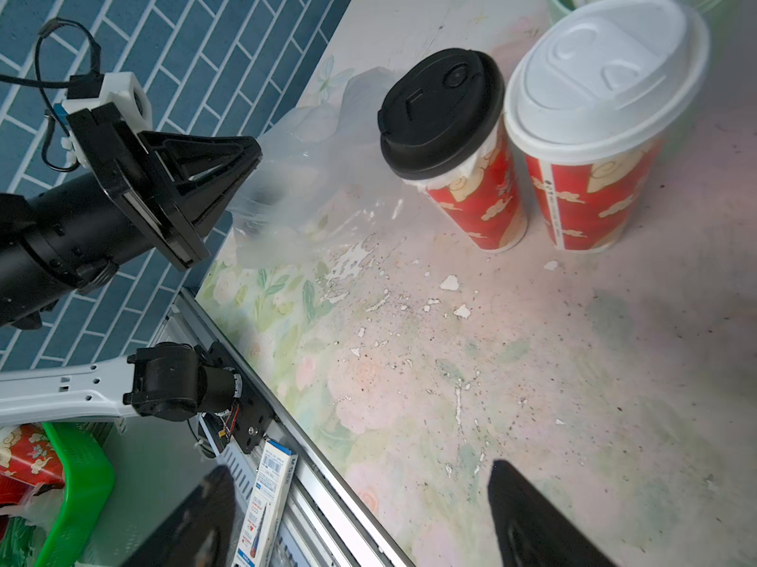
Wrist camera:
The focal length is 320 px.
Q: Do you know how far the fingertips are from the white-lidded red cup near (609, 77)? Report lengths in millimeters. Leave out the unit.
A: 207
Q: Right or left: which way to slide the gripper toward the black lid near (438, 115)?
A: right
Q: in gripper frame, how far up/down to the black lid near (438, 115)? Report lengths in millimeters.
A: up 93
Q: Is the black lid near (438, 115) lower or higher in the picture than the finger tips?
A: higher
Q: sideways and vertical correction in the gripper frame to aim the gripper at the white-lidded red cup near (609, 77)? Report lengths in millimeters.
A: right 126; up 107
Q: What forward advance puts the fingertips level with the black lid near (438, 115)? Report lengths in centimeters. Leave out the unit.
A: 17.5
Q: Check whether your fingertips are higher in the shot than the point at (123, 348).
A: no
